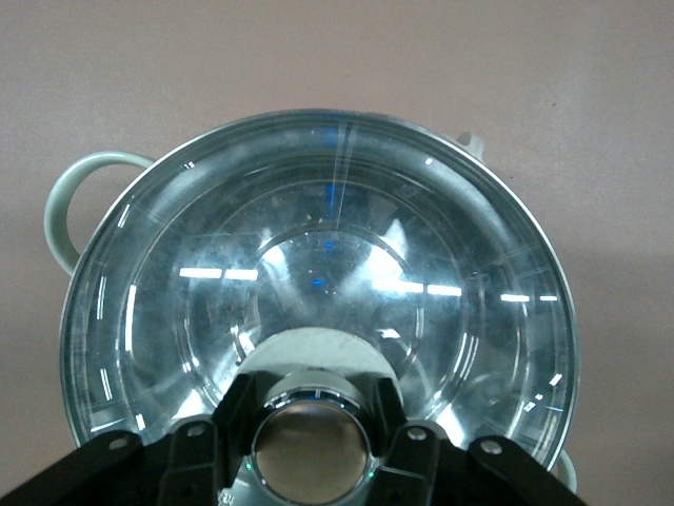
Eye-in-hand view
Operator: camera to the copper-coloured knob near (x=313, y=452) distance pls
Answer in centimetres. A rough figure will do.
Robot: 13
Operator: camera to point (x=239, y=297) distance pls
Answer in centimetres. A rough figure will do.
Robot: 25
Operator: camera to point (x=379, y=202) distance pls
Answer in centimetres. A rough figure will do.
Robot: 23
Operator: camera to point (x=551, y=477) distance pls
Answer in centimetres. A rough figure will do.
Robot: 10
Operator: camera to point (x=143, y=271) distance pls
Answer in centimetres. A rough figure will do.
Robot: 20
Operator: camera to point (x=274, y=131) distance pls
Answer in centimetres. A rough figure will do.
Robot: 18
